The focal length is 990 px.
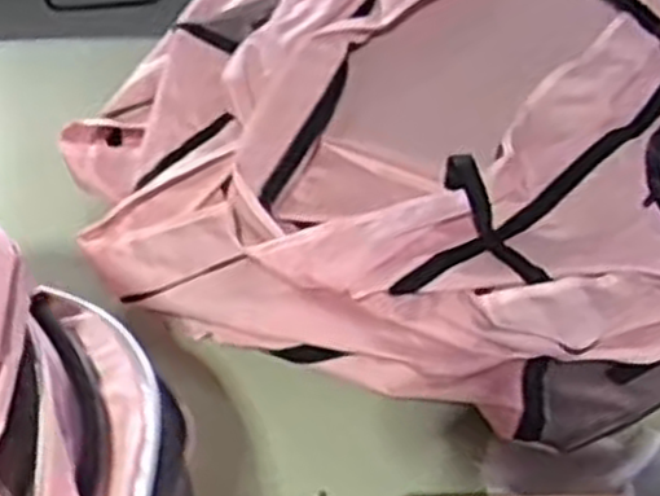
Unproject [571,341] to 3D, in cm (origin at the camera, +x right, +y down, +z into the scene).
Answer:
(20.9, 8.4, 89.5)

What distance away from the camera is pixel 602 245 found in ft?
3.11

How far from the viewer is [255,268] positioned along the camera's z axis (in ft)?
3.10

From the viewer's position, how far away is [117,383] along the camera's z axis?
582 mm

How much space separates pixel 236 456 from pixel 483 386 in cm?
23.5

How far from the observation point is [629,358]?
3.058 feet

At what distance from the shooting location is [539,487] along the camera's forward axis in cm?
92.2

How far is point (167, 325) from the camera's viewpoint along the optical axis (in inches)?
38.92

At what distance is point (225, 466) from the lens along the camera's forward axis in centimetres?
89.4

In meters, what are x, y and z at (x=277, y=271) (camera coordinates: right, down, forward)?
(-0.050, 0.023, 0.935)

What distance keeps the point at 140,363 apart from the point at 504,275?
426mm

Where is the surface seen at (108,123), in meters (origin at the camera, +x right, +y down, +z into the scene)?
(-0.255, -0.141, 1.142)

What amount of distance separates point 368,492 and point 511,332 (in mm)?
194

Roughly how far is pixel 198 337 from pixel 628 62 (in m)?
0.53

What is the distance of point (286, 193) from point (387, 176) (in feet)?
0.33

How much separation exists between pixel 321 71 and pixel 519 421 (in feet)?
1.35

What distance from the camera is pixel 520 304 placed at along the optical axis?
0.89 metres

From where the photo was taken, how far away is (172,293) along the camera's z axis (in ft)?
3.22
